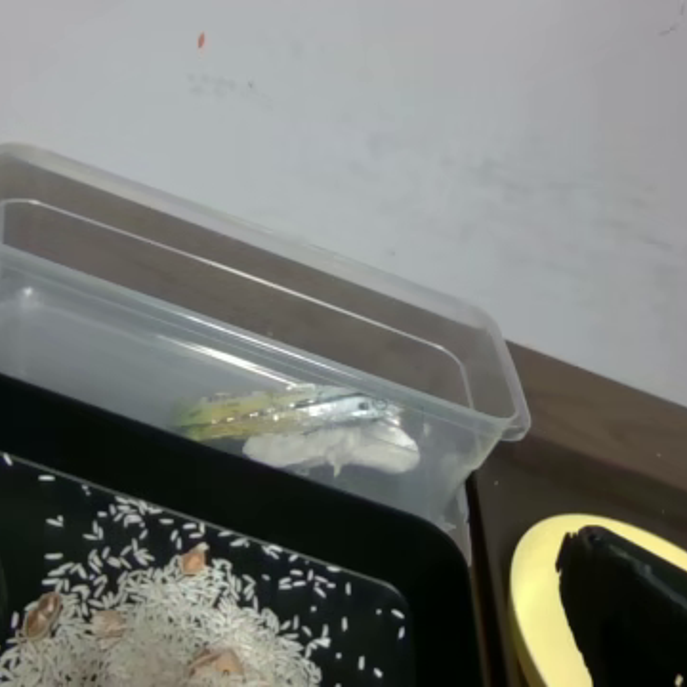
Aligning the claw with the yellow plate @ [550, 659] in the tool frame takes 13.3 cm to the right and 19.6 cm down.
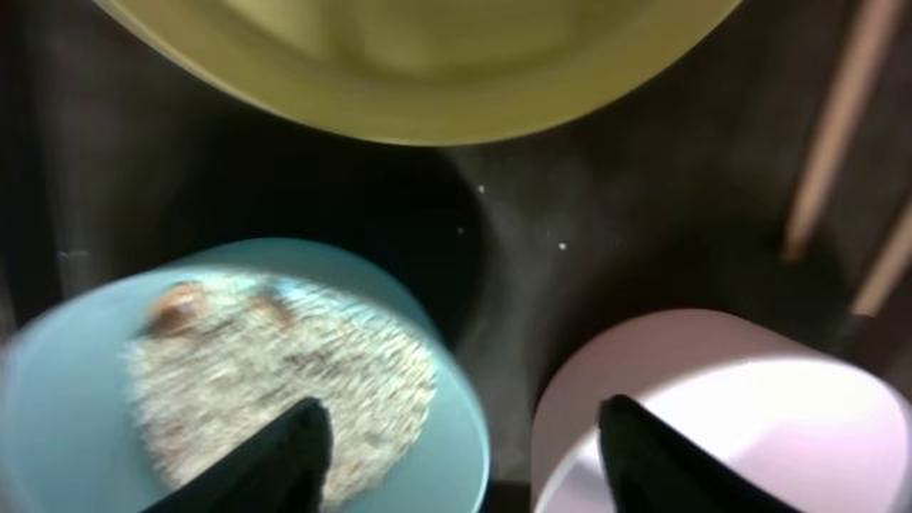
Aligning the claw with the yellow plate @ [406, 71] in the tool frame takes 1.3 cm to the left and 6.3 cm up.
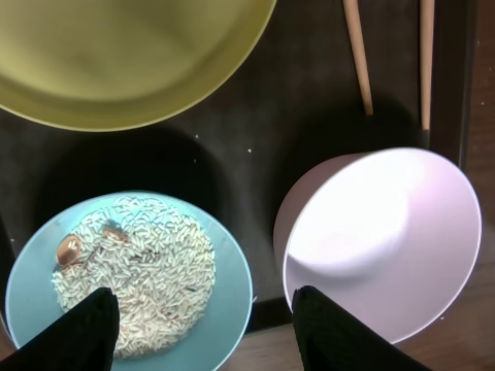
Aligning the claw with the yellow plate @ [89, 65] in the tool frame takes 5.9 cm to the left and 5.2 cm up.
